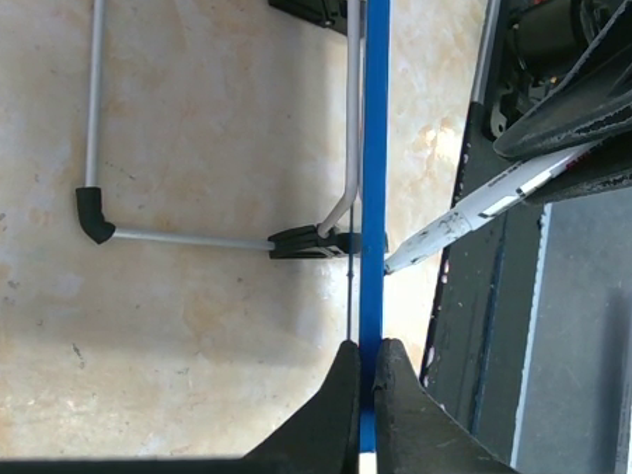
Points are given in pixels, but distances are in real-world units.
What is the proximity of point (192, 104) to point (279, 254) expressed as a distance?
0.300ft

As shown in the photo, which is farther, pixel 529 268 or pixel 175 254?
pixel 529 268

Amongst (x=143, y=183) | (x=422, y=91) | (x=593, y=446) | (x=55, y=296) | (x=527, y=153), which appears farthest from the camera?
(x=593, y=446)

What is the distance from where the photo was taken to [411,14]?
446mm

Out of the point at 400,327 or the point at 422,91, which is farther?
the point at 422,91

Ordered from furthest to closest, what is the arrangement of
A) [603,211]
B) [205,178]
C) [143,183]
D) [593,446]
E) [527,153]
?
[603,211], [593,446], [205,178], [143,183], [527,153]

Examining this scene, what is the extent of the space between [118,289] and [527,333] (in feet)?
1.15

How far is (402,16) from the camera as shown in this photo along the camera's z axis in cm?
44.0

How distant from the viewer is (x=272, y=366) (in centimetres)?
34.0

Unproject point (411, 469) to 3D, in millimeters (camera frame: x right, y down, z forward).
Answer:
(12, 28, 72)

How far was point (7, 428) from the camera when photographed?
0.839 feet

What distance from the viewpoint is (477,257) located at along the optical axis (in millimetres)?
469

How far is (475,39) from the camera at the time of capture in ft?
1.63

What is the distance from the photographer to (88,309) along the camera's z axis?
282 mm

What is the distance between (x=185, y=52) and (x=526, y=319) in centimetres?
34.7

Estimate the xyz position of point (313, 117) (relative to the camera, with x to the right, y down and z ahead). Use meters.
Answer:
(-0.001, -0.073, 0.377)

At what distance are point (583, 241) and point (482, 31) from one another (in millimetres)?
230

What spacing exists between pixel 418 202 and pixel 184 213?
0.601 feet

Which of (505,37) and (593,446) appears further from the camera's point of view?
(593,446)

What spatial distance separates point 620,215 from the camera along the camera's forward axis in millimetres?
642

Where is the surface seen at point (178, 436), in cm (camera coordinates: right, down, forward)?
(-6.8, 9.9, 30.2)

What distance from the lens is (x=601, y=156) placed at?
0.17m

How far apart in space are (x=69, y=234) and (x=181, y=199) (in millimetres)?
58
